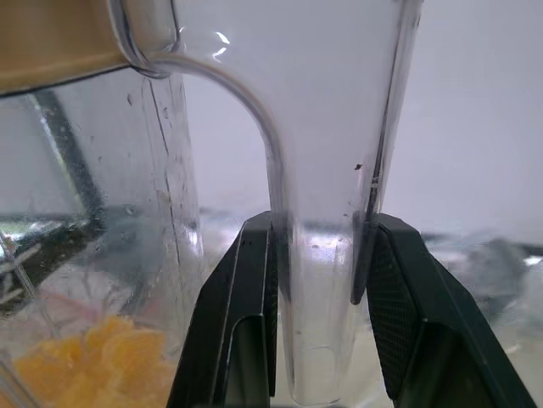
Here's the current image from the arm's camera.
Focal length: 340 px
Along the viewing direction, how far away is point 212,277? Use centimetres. 6.8 cm
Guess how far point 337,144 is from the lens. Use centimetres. 6.9 cm
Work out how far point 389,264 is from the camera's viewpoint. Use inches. 2.9 in
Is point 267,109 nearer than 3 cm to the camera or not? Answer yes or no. no
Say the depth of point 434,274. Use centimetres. 6.8 cm
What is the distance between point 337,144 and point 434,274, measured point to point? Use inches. 1.3 in
